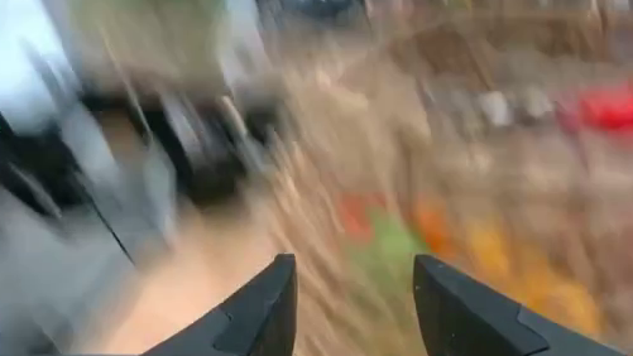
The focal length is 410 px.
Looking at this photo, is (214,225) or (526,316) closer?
(526,316)

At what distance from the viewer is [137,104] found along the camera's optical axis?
2.362 feet

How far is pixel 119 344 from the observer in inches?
17.95

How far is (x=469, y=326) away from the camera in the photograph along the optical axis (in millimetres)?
72

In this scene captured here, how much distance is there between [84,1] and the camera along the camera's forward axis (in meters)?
0.594

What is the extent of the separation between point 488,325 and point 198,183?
2.136 feet

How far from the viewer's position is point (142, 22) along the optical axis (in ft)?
1.961

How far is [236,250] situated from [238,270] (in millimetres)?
62

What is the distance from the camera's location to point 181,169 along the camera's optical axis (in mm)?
747

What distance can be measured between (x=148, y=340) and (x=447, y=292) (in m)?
0.455

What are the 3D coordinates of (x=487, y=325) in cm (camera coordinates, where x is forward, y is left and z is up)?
(6.6, -2.8, -2.5)

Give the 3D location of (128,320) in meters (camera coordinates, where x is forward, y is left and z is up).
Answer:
(0.499, 0.232, -0.175)

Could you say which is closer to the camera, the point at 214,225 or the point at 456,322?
the point at 456,322

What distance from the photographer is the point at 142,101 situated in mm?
721

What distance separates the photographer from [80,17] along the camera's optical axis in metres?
0.601

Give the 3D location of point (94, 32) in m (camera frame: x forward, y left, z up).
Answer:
(0.605, 0.320, 0.209)

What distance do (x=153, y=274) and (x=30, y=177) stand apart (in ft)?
1.160

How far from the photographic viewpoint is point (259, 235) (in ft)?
2.086

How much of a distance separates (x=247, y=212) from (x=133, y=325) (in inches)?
11.22

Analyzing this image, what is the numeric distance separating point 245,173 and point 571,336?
684 mm
